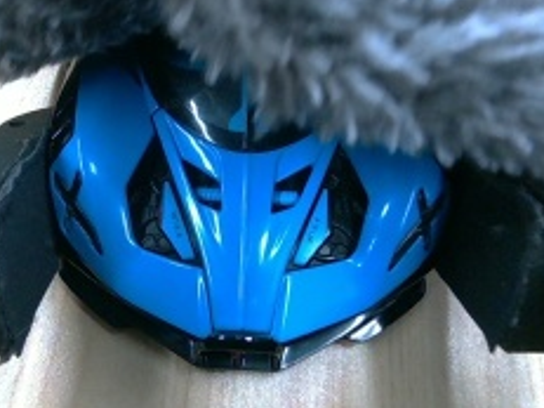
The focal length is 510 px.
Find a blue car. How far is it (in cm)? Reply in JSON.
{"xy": [248, 232], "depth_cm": 7.2}
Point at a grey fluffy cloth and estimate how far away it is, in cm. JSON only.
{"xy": [533, 69], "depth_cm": 5.2}
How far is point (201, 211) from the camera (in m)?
0.07
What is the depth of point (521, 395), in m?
0.09
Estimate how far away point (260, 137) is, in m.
0.07
